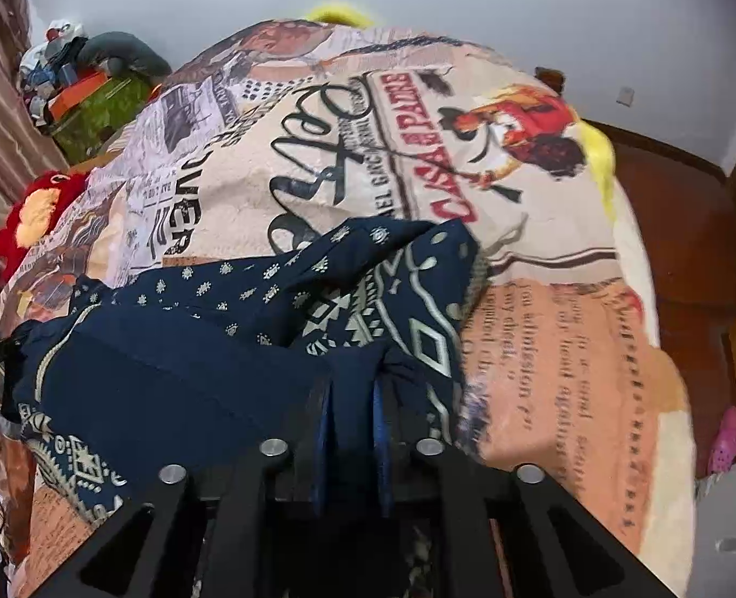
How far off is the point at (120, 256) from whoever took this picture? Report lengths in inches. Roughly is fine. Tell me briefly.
Looks like 13 inches.
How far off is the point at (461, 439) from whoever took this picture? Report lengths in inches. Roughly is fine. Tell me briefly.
Looks like 6 inches.
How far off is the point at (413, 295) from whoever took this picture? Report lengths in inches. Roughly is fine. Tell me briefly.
Looks like 6 inches.
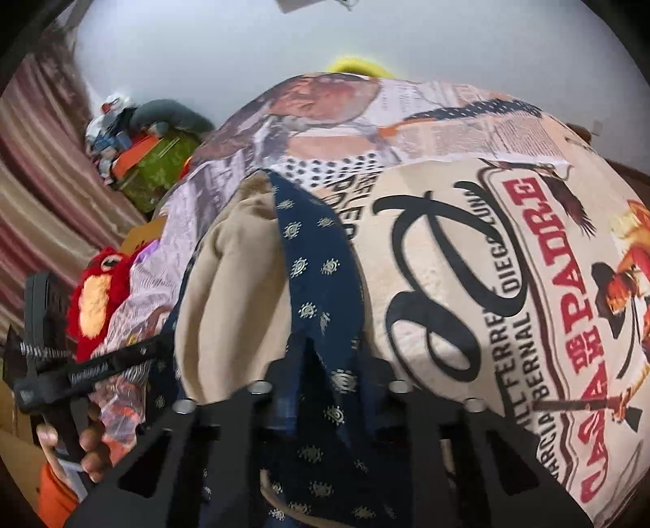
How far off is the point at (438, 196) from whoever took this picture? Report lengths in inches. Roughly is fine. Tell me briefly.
Looks like 6 inches.
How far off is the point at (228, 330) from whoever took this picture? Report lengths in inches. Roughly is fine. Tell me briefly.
Looks like 5 inches.
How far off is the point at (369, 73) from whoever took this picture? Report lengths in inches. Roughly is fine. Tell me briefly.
Looks like 32 inches.
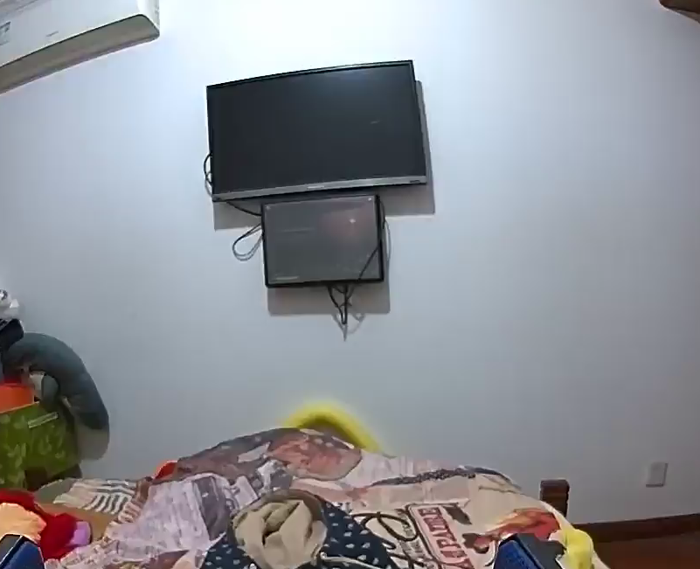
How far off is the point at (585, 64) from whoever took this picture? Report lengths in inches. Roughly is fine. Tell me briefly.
Looks like 69 inches.
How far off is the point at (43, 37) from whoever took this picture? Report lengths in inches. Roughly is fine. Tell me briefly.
Looks like 72 inches.
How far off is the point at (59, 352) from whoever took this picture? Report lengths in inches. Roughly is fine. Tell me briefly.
Looks like 69 inches.
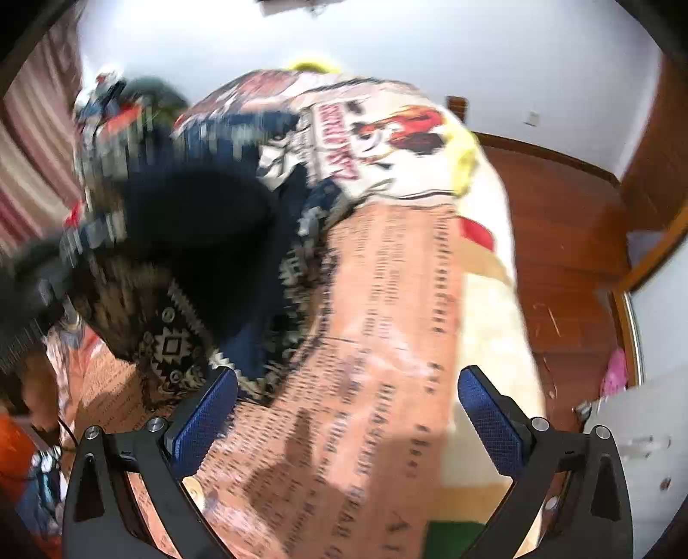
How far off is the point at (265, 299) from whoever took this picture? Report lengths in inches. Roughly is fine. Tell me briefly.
Looks like 7 inches.
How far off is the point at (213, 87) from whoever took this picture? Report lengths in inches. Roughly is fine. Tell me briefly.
Looks like 44 inches.
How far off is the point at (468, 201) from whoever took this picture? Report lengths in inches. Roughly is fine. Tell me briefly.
Looks like 14 inches.
